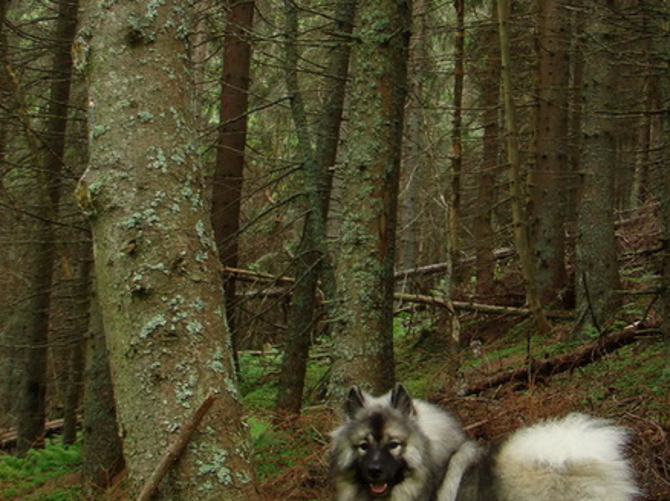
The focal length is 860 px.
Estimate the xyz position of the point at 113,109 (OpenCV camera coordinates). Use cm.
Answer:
(-105, -69, 431)

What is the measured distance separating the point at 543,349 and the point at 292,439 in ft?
12.7

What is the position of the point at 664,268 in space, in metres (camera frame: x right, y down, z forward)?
(3.36, 0.18, 8.48)

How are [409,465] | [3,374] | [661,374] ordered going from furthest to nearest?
[3,374]
[661,374]
[409,465]

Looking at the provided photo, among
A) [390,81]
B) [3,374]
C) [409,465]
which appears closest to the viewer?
[409,465]

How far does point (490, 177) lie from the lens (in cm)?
1714

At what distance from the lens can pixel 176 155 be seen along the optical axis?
4.36 metres

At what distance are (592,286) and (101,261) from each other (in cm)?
925

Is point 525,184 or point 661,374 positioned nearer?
point 661,374

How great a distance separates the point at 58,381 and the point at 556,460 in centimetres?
1783

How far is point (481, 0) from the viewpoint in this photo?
723 inches

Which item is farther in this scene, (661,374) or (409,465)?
(661,374)

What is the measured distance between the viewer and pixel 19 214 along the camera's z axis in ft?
41.5

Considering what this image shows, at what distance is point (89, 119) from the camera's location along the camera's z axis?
4.44m

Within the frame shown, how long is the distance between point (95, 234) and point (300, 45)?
4.57 meters

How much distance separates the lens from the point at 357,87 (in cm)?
700

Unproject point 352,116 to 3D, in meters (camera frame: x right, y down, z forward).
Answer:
(0.15, -1.10, 7.06)

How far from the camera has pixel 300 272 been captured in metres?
10.2

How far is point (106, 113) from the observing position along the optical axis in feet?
14.2

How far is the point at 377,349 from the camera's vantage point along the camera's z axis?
23.2ft

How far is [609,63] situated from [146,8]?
8783 millimetres

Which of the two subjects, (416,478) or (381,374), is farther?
(381,374)

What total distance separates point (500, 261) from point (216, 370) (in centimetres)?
1535
